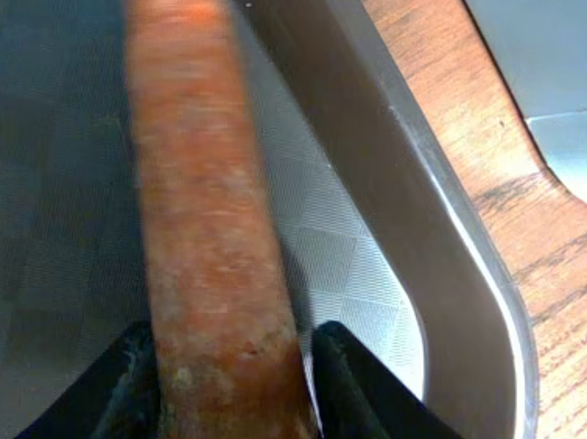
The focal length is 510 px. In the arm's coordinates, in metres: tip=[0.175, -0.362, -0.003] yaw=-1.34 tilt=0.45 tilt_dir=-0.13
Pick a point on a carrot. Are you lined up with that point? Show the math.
Carrot: pixel (235, 402)
Where the gripper would land: (226, 349)
Gap right in the picture ≈ -0.001 m
Gap up in the picture ≈ -0.002 m
Picture right, in the arm's axes = (cos(yaw), sin(yaw)) = (cos(-1.34), sin(-1.34)) = (0.229, -0.973)
Picture up, in the arm's axes = (-sin(yaw), cos(yaw)) = (0.973, 0.229)
Move = gap right * picture right + gap up * picture up = -0.001 * (0.229, -0.973) + (-0.002) * (0.973, 0.229) = (-0.002, 0.001) m
Target = tip + move = (0.175, -0.362) + (-0.002, 0.001) = (0.173, -0.361) m
Distance to move = sqrt((-0.002)^2 + 0.001^2) = 0.002 m
Lined up (within 0.02 m)? 0.002 < 0.02, so yes
